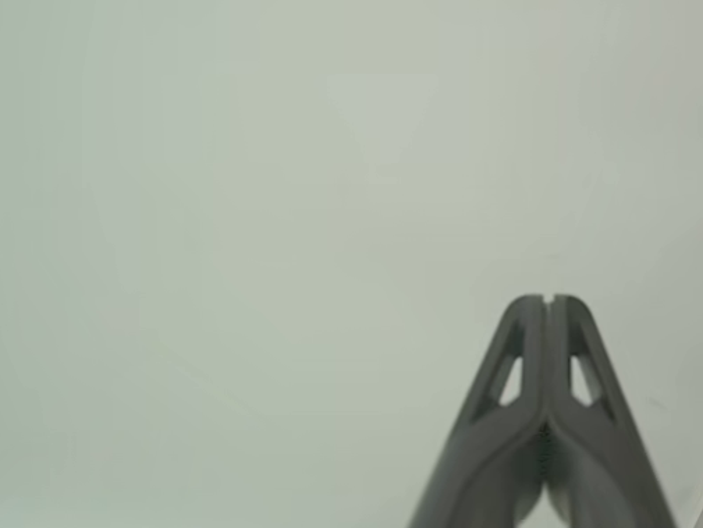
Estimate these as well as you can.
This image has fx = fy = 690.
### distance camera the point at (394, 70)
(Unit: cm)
67.4 cm.

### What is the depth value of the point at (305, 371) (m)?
0.890 m.

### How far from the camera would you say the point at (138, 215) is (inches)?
31.7 in.

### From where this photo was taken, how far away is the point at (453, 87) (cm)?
67.1 cm.

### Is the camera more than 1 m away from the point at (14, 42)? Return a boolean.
False

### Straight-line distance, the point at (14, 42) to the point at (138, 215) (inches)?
7.5 in.

